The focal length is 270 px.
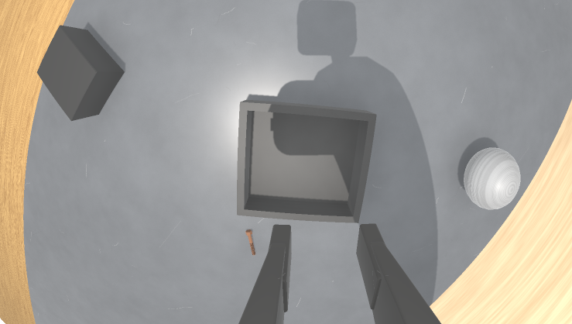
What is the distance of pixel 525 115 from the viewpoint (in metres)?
0.234

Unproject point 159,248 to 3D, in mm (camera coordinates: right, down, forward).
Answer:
(-157, 107, 293)

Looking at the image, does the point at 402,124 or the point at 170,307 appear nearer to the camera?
the point at 402,124

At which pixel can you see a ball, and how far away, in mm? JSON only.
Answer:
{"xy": [491, 178], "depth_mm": 200}

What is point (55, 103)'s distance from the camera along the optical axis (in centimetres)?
24.3

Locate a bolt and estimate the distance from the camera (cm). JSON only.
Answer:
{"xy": [251, 242], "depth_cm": 27.9}

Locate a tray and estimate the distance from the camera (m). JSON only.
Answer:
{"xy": [303, 161], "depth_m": 0.254}

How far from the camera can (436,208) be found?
270mm

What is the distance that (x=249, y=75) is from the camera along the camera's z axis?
235 mm

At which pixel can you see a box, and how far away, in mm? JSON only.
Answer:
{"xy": [78, 72], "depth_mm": 187}

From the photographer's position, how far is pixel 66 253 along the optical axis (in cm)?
30.9

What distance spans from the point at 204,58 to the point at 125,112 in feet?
0.346

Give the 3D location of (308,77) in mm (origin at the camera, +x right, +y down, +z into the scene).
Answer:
(20, -77, 234)

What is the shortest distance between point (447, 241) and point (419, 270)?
0.052 m

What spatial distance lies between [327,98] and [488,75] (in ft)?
0.628

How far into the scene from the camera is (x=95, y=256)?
0.305 meters

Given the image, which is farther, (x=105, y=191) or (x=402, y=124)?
(x=105, y=191)

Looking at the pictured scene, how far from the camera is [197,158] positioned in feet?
0.848

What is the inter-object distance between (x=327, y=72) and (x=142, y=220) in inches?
10.35

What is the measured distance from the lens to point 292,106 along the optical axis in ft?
0.693

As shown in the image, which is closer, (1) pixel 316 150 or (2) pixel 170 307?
(1) pixel 316 150
